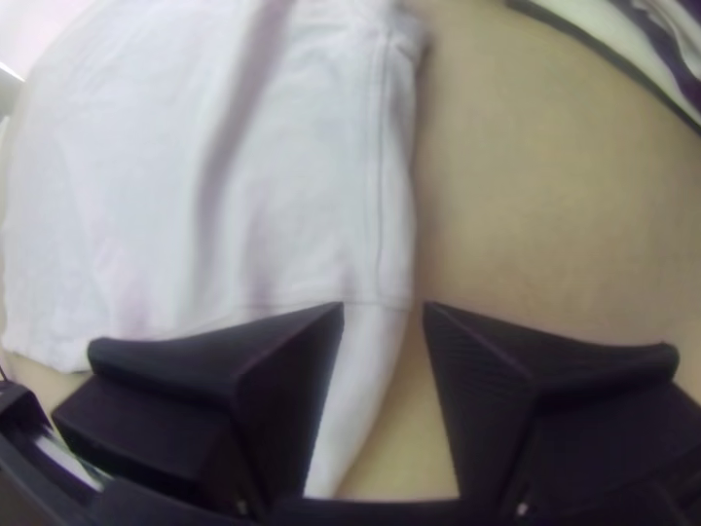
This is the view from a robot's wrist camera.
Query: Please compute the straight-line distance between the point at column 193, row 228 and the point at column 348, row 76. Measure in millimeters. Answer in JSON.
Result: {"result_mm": 123}
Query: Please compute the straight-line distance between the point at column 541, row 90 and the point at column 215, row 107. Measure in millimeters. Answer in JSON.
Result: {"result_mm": 192}
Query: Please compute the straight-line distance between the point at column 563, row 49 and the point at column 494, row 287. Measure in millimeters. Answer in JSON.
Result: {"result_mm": 139}
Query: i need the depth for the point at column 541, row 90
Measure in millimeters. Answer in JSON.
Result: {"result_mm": 132}
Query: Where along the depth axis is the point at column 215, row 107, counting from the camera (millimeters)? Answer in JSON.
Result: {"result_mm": 184}
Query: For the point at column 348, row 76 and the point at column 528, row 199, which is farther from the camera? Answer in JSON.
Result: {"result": "point at column 348, row 76"}
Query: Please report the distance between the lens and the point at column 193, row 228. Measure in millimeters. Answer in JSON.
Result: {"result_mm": 180}
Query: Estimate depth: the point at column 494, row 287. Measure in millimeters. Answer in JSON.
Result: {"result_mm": 136}
